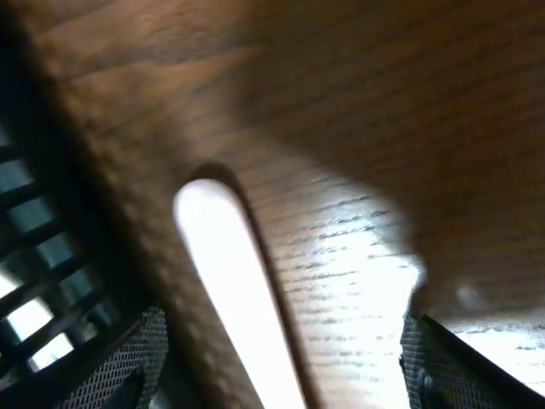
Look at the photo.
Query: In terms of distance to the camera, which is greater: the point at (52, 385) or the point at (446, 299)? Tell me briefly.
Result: The point at (446, 299) is the more distant one.
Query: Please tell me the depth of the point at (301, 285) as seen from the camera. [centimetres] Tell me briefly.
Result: 10.6 centimeters from the camera.
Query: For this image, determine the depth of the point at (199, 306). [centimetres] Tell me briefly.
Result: 12.7 centimeters.
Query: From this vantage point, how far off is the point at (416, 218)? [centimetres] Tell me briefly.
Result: It's 8.6 centimeters away.
